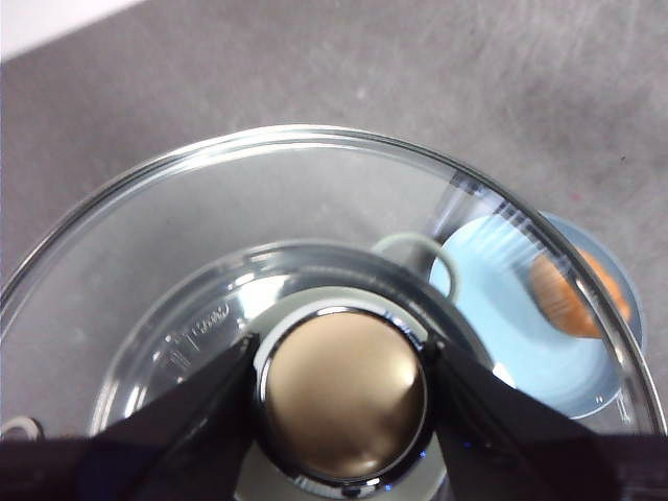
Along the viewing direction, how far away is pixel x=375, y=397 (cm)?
about 10.5 centimeters
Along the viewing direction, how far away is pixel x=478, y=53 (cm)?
about 60.3 centimeters
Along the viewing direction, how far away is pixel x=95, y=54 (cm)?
about 55.6 centimeters
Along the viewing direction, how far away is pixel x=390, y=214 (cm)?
about 49.9 centimeters
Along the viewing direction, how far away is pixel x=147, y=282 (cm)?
about 44.5 centimeters
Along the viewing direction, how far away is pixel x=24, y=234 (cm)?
about 45.3 centimeters
